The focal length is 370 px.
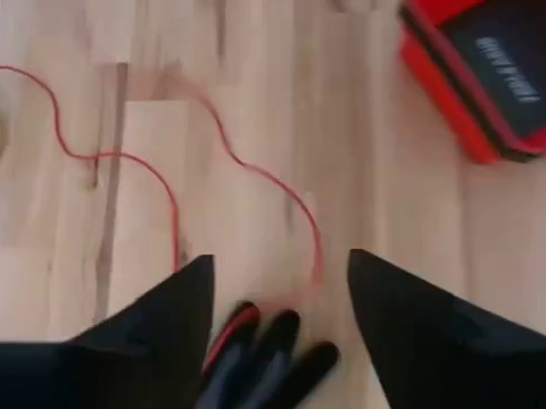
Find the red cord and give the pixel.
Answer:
(315,227)

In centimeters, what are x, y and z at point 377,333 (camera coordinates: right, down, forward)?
(2.4, 3.0, 8.7)

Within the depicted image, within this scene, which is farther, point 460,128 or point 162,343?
point 460,128

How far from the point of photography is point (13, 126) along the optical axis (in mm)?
263

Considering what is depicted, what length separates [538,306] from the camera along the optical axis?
0.221 meters

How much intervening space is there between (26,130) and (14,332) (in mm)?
146

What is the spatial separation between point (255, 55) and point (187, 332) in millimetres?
225

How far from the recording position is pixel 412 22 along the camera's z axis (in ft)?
0.660

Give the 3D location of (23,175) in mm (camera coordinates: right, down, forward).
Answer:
(-183, -21, 255)

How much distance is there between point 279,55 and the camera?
0.848ft

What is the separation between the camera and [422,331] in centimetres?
7.0

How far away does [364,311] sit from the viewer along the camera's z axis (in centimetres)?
9.3

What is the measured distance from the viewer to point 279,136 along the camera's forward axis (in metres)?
0.248

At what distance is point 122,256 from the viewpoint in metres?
0.241

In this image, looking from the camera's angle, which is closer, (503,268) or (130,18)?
(503,268)

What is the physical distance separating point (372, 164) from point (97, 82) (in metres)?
0.206

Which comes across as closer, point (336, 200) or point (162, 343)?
point (162, 343)

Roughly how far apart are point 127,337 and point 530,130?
249mm
